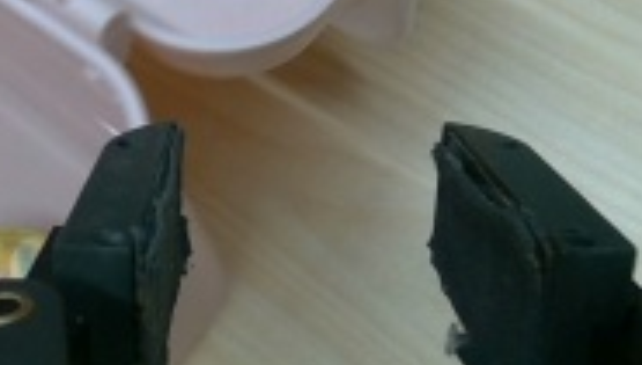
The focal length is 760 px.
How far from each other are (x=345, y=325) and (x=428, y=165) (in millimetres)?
61

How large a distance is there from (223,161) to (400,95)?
6.7cm

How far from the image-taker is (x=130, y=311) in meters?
0.074

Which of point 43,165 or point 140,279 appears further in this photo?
point 43,165

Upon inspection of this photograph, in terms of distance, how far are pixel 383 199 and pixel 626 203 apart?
0.255ft

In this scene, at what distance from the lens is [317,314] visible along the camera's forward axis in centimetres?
24.7

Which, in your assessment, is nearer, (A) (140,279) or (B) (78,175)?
(A) (140,279)

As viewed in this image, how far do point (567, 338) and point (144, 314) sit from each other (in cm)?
4.1

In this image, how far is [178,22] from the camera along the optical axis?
0.153 m

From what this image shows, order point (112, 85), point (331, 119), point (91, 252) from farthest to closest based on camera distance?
point (331, 119) → point (112, 85) → point (91, 252)

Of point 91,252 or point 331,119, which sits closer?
point 91,252

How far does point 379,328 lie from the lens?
245 mm

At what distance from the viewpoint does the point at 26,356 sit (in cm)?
6.2

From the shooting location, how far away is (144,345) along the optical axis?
0.076m

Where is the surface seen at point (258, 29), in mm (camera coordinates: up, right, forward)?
(31, -13, 151)

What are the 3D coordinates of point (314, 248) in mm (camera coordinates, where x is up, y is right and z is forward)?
(-22, -3, 254)

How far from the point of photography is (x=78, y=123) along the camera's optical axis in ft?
0.862

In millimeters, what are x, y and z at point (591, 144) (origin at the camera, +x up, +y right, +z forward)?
(13, 90, 262)

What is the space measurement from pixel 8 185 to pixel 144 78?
63 millimetres

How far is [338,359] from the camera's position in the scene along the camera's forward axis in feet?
0.796

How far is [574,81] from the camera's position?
0.269m

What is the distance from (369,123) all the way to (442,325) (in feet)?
0.236

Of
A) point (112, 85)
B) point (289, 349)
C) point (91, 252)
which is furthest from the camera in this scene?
point (289, 349)
